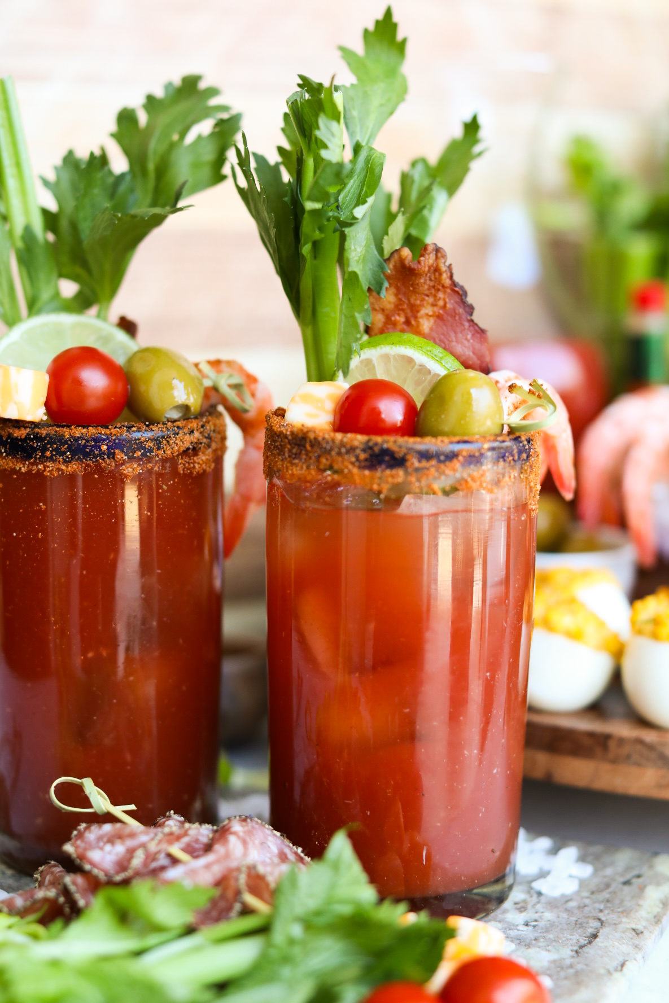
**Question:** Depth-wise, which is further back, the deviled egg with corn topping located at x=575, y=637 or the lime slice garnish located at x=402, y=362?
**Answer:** deviled egg with corn topping

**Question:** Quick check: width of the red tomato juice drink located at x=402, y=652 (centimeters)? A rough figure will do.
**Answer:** 8

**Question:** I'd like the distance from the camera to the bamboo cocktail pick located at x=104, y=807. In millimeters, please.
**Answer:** 437

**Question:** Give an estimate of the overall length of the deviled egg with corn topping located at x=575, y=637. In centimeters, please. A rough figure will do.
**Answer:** 5

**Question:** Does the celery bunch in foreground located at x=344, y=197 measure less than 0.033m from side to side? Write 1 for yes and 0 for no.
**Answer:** 0

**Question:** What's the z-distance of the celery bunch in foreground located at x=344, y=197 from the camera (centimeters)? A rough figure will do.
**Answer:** 45

